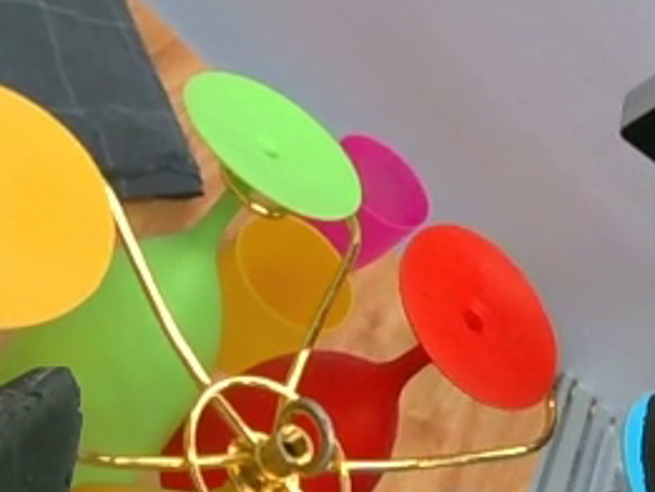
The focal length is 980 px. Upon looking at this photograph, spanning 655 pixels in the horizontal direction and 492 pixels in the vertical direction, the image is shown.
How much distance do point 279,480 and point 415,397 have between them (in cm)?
57.7

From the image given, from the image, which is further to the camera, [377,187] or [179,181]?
[179,181]

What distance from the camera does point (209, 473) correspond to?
297 mm

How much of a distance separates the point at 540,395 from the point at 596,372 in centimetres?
68.3

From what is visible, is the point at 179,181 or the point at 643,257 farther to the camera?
the point at 643,257

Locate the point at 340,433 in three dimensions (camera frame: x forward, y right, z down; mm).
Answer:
(390, 5, 75)

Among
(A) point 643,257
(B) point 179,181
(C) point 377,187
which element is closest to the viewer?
(C) point 377,187

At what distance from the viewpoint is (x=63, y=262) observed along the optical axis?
9.86 inches

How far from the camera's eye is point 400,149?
965 millimetres

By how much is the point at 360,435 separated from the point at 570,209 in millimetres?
586

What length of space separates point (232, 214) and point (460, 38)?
0.566 m

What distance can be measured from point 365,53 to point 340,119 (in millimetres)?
74

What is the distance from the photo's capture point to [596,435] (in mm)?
983

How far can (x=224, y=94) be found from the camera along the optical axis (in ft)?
1.213

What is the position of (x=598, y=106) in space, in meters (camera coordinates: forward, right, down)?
(0.869, 0.241, -0.124)

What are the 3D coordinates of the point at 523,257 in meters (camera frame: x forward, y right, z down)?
(0.969, 0.194, 0.012)

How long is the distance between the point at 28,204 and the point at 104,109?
21.12 inches

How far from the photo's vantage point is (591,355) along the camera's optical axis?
3.256 feet

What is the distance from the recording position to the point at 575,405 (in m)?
0.995

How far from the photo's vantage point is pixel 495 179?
37.03 inches

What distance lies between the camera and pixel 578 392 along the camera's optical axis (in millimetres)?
1007

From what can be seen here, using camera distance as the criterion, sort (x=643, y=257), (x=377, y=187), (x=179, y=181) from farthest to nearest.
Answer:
(x=643, y=257), (x=179, y=181), (x=377, y=187)
